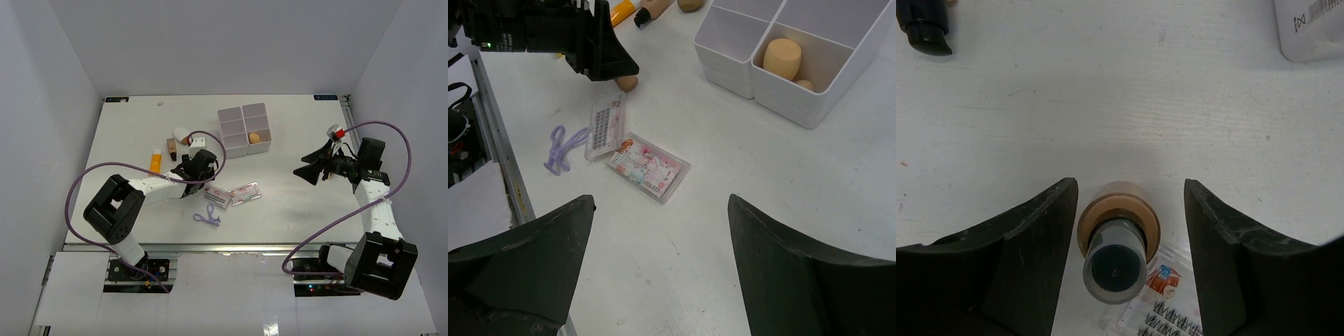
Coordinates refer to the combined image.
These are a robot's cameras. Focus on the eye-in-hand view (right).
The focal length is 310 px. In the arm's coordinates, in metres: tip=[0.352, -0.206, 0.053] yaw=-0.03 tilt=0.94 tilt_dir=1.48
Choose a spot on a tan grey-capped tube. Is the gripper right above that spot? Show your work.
Tan grey-capped tube: at (1118, 230)
Going straight down, the gripper lands at: (1126, 182)
Gap right in the picture ≈ -0.006 m
Gap up in the picture ≈ -0.012 m
Picture right, in the arm's axes = (cos(yaw), sin(yaw)) = (cos(-0.03), sin(-0.03)) = (1.000, -0.030)
Picture up, in the arm's axes = (-sin(yaw), cos(yaw)) = (0.030, 1.000)
Move = gap right × picture right + gap up × picture up = -0.006 × (1.000, -0.030) + (-0.012) × (0.030, 1.000) = (-0.006, -0.012) m
New position = tip + move = (0.352, -0.206) + (-0.006, -0.012) = (0.346, -0.218) m
Distance to move = √((-0.006)² + (-0.012)²) = 0.013 m
Lined up (within 0.02 m)? 0.013 < 0.02, so yes
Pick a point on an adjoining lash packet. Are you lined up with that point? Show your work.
Adjoining lash packet: at (1166, 305)
Going straight down, the gripper lands at: (1126, 182)
Gap right in the picture ≈ 0.023 m
Gap up in the picture ≈ -0.072 m
Picture right, in the arm's axes = (cos(yaw), sin(yaw)) = (cos(-0.03), sin(-0.03)) = (1.000, -0.030)
Picture up, in the arm's axes = (-sin(yaw), cos(yaw)) = (0.030, 1.000)
Move = gap right × picture right + gap up × picture up = 0.023 × (1.000, -0.030) + (-0.072) × (0.030, 1.000) = (0.021, -0.073) m
New position = tip + move = (0.352, -0.206) + (0.021, -0.073) = (0.373, -0.279) m
Distance to move = √(0.021² + (-0.073)²) = 0.076 m
Lined up (within 0.02 m)? 0.076 ≥ 0.02, so no
